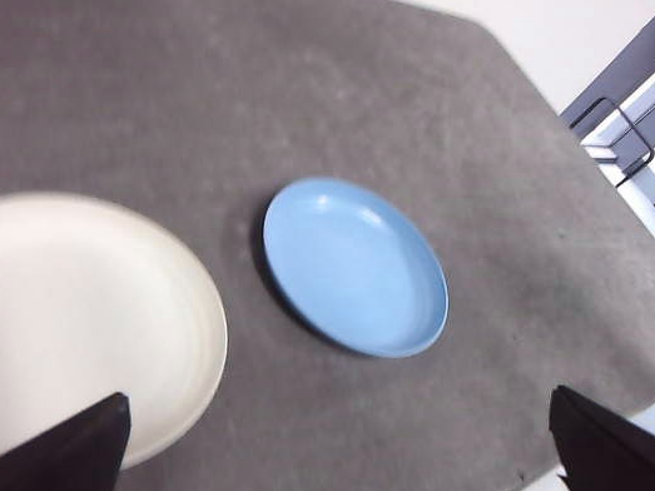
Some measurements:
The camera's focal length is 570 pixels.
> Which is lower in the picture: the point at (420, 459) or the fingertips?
the point at (420, 459)
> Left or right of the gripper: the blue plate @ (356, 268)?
right
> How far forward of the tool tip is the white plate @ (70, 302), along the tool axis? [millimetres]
257 millimetres
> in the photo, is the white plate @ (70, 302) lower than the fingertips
no
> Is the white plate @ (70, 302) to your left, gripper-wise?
yes
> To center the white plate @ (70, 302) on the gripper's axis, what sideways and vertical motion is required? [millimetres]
189 millimetres to the left, 89 millimetres down
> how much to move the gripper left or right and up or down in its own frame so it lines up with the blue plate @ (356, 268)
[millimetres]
12 millimetres to the right, 123 millimetres down
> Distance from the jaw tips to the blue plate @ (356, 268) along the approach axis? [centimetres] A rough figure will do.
41 centimetres
